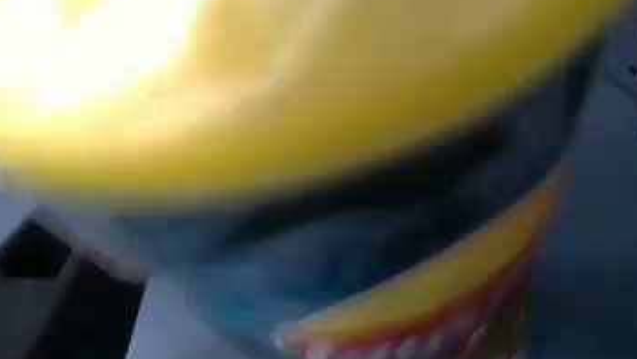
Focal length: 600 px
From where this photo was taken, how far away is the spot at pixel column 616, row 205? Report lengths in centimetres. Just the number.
22.1
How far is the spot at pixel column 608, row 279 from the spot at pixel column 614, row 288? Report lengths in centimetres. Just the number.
0.4
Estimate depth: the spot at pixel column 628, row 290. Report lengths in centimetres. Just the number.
20.7
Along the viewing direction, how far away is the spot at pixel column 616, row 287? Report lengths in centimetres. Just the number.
20.9
